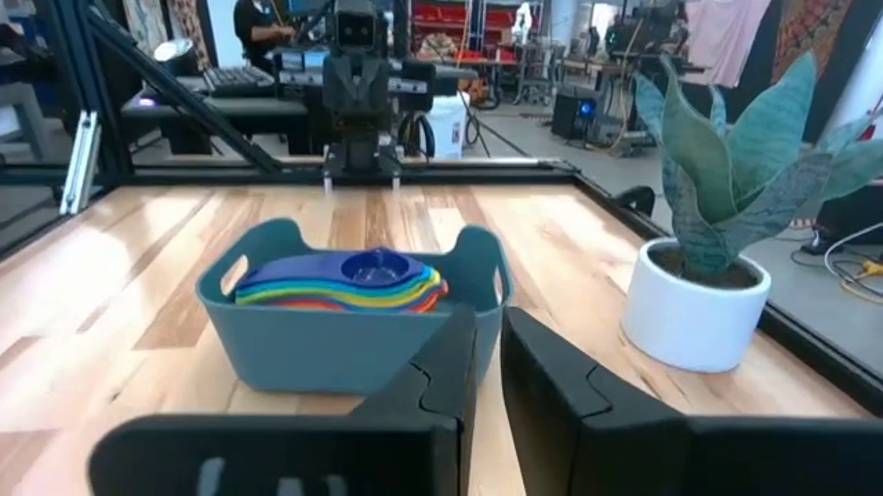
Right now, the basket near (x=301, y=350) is twenty-one centimetres from the gripper tips.
